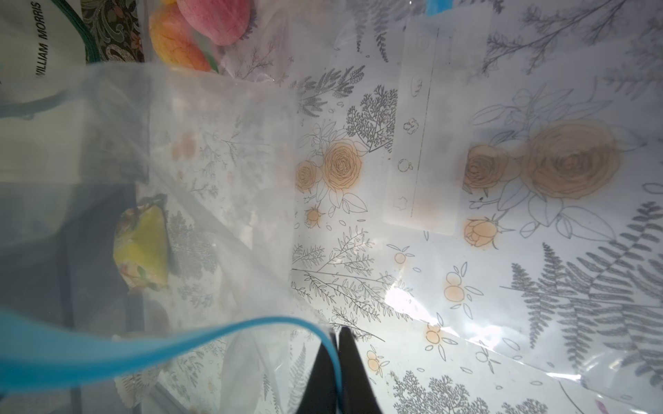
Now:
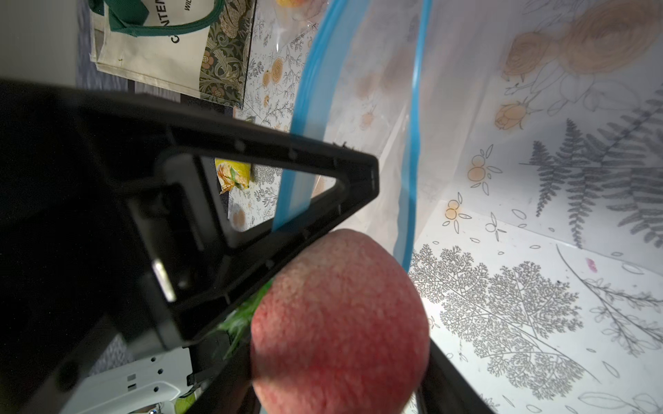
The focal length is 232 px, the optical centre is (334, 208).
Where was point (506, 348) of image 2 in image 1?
out of view
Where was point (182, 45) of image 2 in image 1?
[41, 121]
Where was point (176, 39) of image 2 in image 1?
[30, 117]
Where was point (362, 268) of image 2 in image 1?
moved
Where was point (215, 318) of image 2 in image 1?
moved
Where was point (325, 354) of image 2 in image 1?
moved
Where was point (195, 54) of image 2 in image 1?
[68, 131]
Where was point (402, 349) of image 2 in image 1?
moved
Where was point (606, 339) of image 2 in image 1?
out of view
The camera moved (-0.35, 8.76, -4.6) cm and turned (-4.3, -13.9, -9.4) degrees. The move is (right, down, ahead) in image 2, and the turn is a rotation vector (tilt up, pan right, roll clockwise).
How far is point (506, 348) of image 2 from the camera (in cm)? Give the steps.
Match in image 1: out of view, so can't triangulate
Depth ≈ 17.9 cm
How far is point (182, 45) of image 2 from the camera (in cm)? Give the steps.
Match in image 1: (41, 121)
Lens distortion: small, but non-square pixels can throw off triangulation
Depth ≈ 41.4 cm
